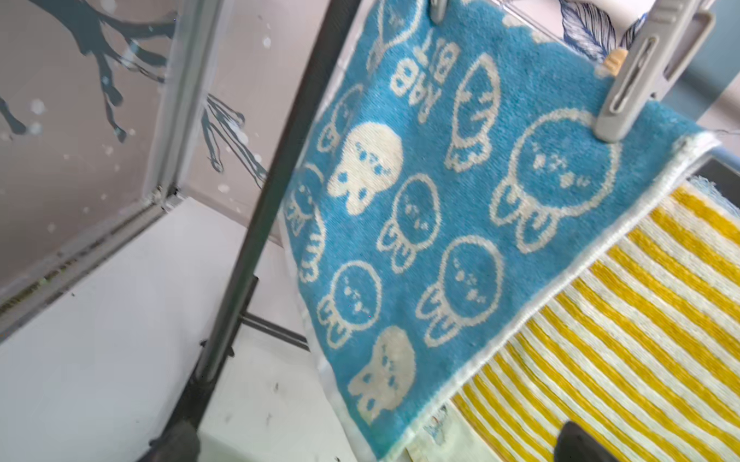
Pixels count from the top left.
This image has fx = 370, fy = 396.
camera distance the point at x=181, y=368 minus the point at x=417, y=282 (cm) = 14.0
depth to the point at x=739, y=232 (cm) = 20.3
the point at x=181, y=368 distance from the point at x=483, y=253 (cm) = 33.4
